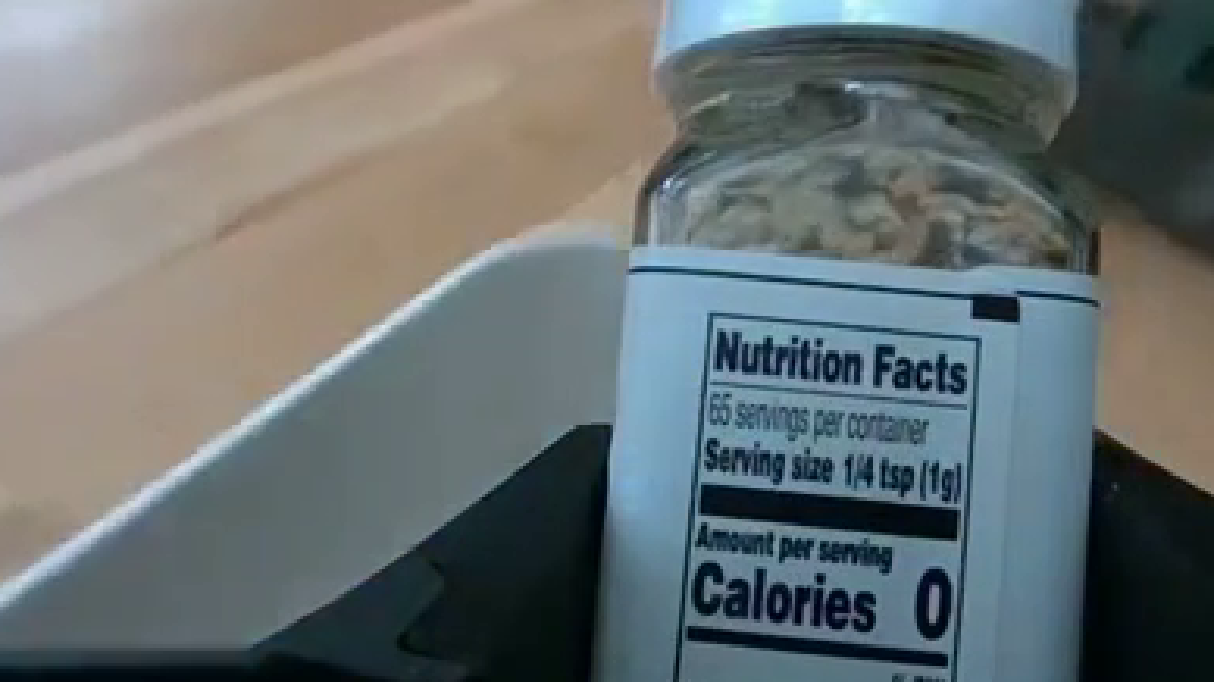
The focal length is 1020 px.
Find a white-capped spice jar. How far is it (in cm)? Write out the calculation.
Position in the image: (855, 398)
Edge pixels: (622, 369), (1090, 396)
Apparent size = sqrt((1090 - 622)^2 + (396 - 369)^2) = 469 px
Actual size: about 4.0 cm
Depth = focal length * actual size / apparent size = 1020 * 4.0 / 469 = 8.7 cm
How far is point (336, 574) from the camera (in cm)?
11.8
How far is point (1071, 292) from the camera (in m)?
0.087
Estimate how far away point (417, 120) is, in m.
0.291
